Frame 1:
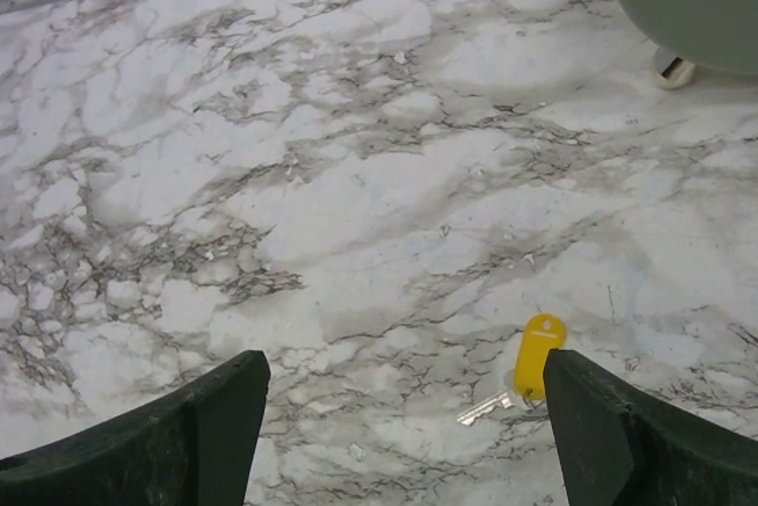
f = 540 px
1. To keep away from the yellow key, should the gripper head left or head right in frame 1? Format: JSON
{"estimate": "left"}
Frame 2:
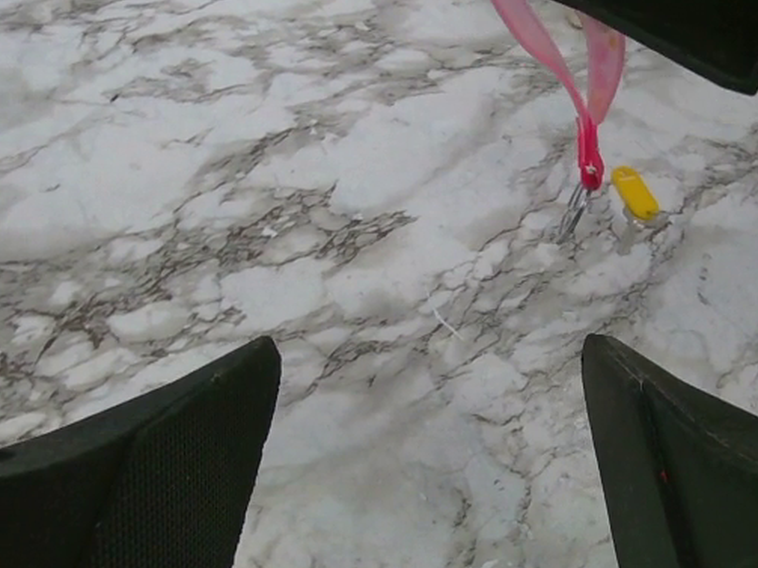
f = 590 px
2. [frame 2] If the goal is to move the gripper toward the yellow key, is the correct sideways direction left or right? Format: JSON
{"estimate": "right"}
